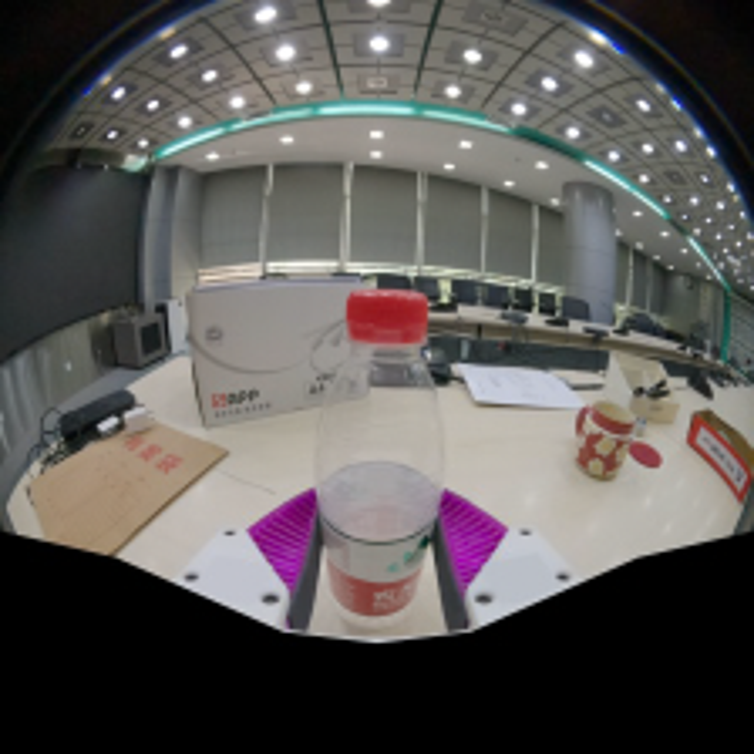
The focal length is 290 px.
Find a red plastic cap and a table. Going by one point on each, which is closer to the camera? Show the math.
Red plastic cap: pixel (388, 321), depth ≈ 10.0 cm
Table: pixel (540, 456), depth ≈ 38.1 cm
Depths: 10.0 < 38.1
Closer to the camera: red plastic cap
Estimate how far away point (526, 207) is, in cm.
489.9
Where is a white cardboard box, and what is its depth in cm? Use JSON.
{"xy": [270, 358], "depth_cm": 44.3}
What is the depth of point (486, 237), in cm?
501.0
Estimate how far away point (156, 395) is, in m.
0.509
